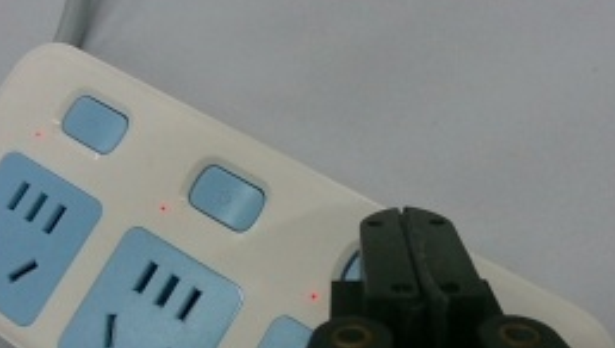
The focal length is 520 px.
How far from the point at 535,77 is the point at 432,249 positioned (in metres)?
0.08

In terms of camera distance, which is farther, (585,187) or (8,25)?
(8,25)

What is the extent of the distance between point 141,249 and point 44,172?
0.04 m

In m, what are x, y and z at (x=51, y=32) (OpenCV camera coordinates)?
(-0.086, -0.048, 0.190)

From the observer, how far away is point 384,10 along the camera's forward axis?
16.3 centimetres

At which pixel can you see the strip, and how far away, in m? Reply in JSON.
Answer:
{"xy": [34, 244], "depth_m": 0.130}

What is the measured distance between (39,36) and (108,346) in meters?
0.12

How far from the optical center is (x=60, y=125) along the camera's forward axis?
0.460 feet

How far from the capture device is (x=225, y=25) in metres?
0.17

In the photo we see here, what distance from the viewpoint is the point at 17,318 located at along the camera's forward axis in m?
0.12

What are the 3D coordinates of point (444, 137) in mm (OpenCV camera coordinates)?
(39, -11, 146)

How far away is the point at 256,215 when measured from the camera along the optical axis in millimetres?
120

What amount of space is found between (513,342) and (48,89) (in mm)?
131

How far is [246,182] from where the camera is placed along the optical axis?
0.12 metres

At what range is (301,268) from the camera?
0.372 ft

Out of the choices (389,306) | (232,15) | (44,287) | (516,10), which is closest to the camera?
(389,306)

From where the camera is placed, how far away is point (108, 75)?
14.2 centimetres

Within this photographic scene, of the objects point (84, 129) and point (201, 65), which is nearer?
point (84, 129)
